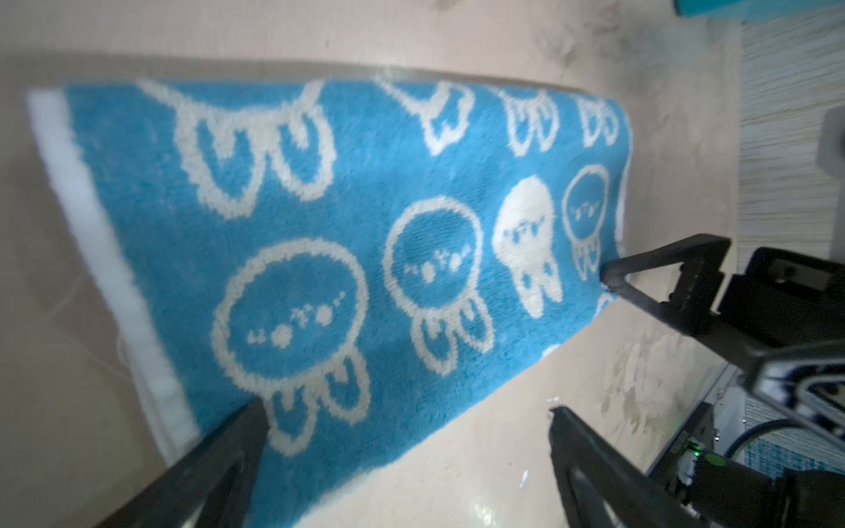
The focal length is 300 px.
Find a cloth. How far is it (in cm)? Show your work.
Position in the image: (344, 248)
Endpoints: (330, 82), (330, 491)
Apparent size = 491 - 82 = 409 px
Real size ≈ 13.5 cm
Distance = focal length × real size / apparent size = 300 × 13.5 / 409 = 9.9 cm
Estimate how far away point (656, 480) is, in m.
0.302
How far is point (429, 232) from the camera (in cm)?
12.4
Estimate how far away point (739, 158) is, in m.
0.424
